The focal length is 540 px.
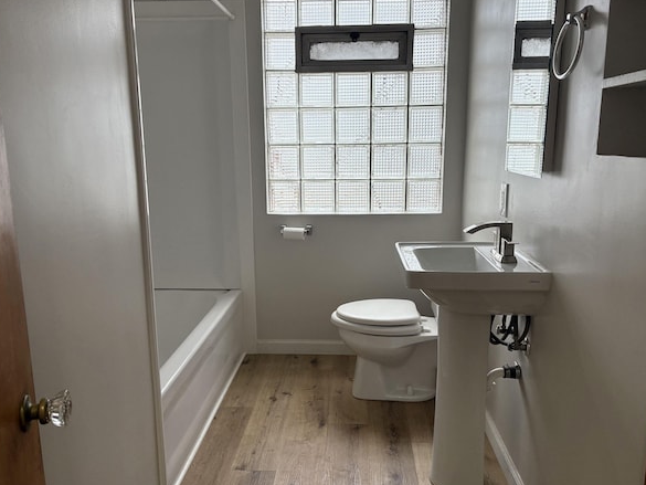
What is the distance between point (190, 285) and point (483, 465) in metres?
2.01

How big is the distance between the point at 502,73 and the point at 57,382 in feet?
6.67

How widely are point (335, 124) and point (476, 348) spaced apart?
1671 mm

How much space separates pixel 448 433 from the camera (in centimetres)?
207

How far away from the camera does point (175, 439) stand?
214 cm

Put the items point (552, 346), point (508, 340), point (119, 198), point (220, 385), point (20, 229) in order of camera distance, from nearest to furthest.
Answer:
point (20, 229)
point (119, 198)
point (552, 346)
point (508, 340)
point (220, 385)

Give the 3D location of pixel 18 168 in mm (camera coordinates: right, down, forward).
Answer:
(-566, -137, 996)

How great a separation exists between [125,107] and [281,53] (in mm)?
1769

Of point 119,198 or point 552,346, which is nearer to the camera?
point 119,198

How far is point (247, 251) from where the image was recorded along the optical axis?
3.27 meters

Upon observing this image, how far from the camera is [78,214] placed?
4.00 feet

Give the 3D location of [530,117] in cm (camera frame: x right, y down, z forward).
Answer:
(74, -45, 193)

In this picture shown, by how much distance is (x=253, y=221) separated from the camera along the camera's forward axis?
3.24m

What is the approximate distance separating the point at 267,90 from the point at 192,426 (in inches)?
73.7

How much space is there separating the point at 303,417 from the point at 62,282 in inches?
70.0

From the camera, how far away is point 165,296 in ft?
11.0

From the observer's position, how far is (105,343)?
1366mm

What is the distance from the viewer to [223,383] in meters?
2.93

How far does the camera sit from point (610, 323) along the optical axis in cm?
136

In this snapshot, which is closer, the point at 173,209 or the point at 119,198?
the point at 119,198

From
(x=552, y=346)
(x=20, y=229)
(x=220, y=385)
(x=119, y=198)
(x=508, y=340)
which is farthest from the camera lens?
(x=220, y=385)

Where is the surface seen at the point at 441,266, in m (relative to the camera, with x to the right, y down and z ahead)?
(0.51, 0.10, 2.33)

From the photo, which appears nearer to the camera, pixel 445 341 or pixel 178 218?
pixel 445 341
